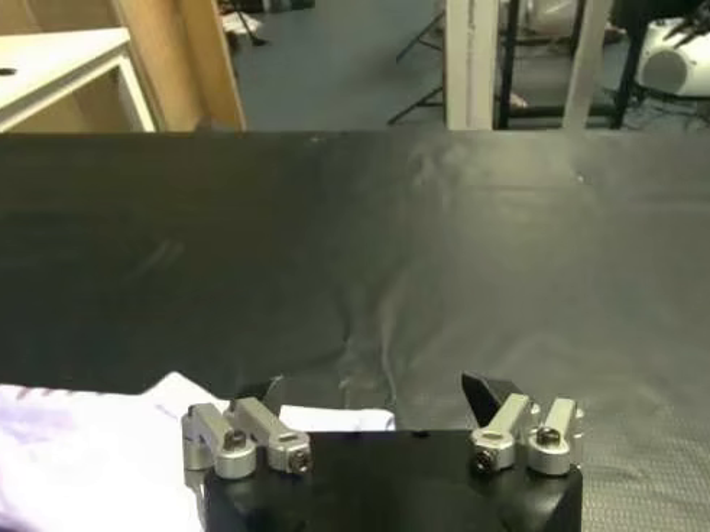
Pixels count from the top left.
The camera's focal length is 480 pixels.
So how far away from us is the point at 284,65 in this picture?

339.4 cm

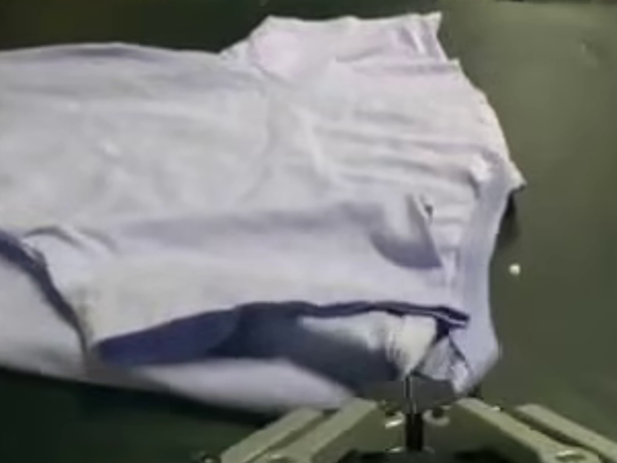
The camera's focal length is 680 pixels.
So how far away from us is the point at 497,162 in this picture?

36.6 cm

